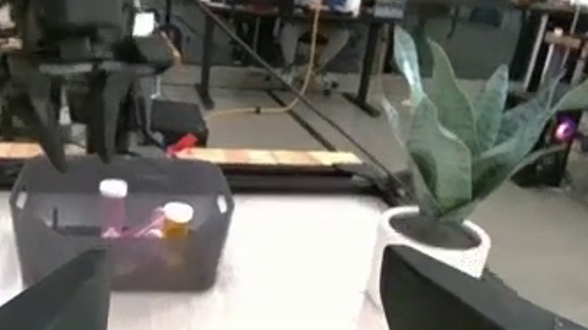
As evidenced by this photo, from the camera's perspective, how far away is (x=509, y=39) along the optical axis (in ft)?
14.155

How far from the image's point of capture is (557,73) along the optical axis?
3552 mm

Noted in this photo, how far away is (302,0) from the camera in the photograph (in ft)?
11.431

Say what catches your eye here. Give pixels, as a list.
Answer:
- dark bin (120, 221)

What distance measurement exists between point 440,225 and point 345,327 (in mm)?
119

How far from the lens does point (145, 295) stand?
48.9 cm

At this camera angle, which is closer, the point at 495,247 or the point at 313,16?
the point at 495,247

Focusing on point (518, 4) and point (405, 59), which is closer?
point (405, 59)

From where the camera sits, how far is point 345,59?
3.936 metres

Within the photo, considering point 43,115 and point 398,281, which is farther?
point 43,115

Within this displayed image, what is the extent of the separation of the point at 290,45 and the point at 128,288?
10.812 feet

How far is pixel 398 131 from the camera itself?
0.494 meters

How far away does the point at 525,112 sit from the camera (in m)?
0.497

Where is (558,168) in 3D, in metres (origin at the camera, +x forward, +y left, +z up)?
(3.103, -1.305, -0.022)

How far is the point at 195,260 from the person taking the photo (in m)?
0.488

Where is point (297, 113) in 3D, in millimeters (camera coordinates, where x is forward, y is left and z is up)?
(3544, -8, 307)

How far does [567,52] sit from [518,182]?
34.59 inches

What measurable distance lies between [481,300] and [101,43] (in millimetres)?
373
